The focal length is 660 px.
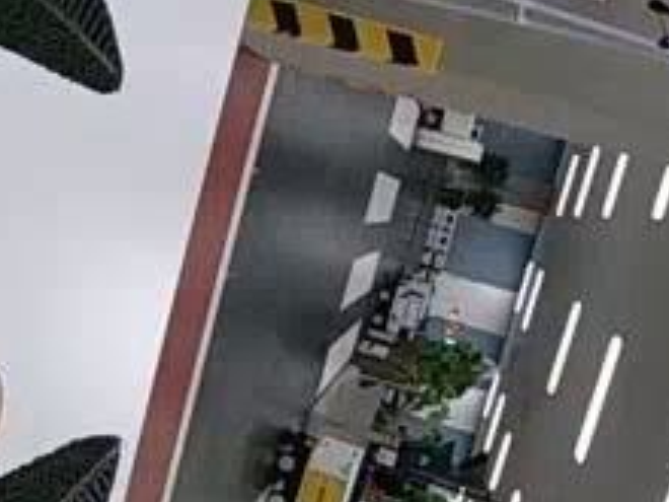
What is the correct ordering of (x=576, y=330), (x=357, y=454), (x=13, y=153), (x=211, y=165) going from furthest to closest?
(x=576, y=330), (x=357, y=454), (x=211, y=165), (x=13, y=153)

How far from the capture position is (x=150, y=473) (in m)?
3.025

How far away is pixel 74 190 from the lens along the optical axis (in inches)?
15.78

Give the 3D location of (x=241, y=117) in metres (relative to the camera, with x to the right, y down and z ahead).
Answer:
(-0.390, -0.572, 2.869)

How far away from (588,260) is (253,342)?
19.032 ft

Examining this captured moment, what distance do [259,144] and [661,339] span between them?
3552mm

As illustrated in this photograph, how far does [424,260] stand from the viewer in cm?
1442.8

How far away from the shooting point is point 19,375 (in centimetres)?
39.7

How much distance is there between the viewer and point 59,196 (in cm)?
39.0

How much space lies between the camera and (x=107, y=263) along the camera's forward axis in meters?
0.459

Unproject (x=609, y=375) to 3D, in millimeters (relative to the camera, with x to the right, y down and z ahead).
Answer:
(2554, 1157, 5897)

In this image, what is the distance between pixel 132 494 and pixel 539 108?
7.560 feet

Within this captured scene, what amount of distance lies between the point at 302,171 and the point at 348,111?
2.947 ft

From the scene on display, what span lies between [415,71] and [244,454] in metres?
3.279

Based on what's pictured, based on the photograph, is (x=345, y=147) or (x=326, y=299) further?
(x=326, y=299)

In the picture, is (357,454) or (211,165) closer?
(211,165)

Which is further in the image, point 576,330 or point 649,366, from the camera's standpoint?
point 576,330

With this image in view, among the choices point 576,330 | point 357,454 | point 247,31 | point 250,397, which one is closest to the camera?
point 247,31

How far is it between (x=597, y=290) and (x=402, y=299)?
112.07 inches

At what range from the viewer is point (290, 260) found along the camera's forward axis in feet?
14.257

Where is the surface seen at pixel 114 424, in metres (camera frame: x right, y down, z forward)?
(-0.175, 0.139, 0.537)

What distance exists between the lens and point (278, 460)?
5.648 meters

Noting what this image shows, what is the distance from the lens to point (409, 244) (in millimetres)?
11255
